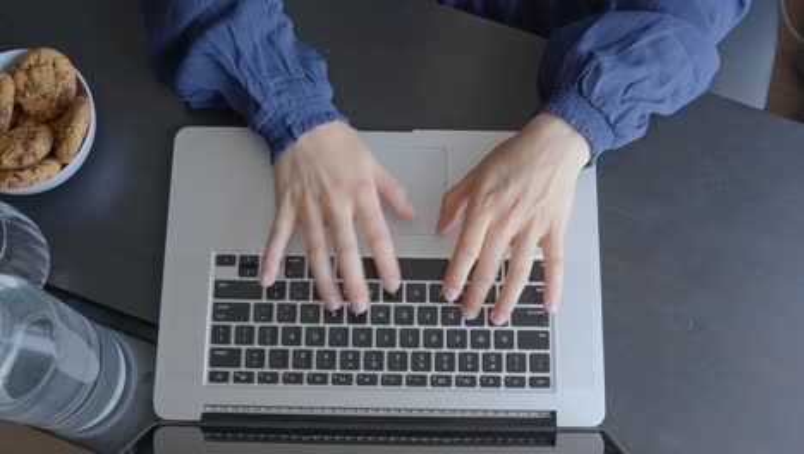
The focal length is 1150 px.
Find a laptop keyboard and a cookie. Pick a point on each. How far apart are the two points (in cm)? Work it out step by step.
Laptop keyboard: pixel (375, 334), depth ≈ 89.5 cm
Cookie: pixel (45, 83), depth ≈ 91.7 cm
Difference in the image plane ≈ 33.1 cm
Depth difference = 91.7 - 89.5 = 2.2 cm
Distance = sqrt(difference in the image plane^2 + depth difference^2) = sqrt(33.1^2 + 2.2^2) = 33.2 cm
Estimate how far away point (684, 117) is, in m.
0.953
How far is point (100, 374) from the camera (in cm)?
92.0
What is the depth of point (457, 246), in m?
0.899
